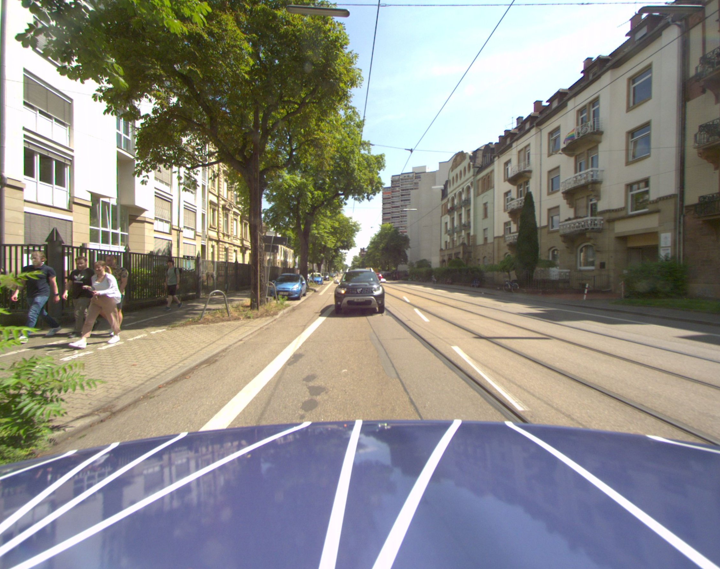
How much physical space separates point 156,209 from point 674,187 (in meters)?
32.5

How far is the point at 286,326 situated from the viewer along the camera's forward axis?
362 inches

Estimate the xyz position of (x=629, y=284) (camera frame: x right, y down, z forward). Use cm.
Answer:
(1467, -3, 1595)

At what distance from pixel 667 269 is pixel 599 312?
268 inches

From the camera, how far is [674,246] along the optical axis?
645 inches

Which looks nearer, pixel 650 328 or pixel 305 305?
pixel 650 328

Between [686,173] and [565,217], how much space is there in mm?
8866

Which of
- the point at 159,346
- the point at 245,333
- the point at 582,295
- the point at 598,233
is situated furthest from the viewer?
the point at 598,233

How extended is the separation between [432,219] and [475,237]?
2242 cm

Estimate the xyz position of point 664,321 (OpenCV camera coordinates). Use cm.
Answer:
(1090, 132, 1055)

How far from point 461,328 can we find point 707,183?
1764 cm

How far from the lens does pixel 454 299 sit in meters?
17.0

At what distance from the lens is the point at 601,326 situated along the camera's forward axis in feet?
29.2

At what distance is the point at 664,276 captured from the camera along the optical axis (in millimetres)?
15608

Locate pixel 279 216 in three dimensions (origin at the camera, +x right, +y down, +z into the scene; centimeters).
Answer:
(-603, -506, 2161)

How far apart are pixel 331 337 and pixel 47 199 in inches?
605

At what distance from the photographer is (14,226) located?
37.9 ft

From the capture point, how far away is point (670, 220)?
54.1 feet

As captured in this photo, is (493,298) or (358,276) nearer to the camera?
(358,276)

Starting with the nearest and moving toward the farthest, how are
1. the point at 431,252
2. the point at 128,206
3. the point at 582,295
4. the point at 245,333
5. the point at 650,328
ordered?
the point at 245,333
the point at 650,328
the point at 128,206
the point at 582,295
the point at 431,252

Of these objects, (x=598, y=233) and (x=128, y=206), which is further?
(x=598, y=233)

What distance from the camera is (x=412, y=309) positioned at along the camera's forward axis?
12248mm

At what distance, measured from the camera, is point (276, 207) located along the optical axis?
21.5 metres
